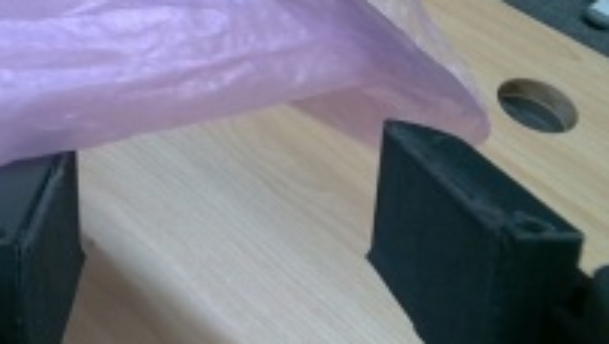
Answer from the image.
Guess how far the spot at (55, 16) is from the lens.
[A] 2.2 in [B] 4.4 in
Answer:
[B] 4.4 in
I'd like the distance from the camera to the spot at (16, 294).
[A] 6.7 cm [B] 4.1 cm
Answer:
[A] 6.7 cm
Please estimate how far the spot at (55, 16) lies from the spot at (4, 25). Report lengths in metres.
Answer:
0.009 m
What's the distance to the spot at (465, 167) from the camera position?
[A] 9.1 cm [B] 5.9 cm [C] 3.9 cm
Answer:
[A] 9.1 cm
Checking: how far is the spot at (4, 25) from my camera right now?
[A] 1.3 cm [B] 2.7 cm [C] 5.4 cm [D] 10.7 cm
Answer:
[D] 10.7 cm
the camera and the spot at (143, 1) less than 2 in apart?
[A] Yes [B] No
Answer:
[B] No
